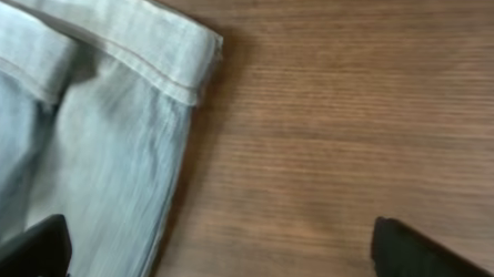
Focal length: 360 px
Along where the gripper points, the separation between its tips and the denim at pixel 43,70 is 10.1 centimeters.
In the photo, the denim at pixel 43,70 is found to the left of the gripper.
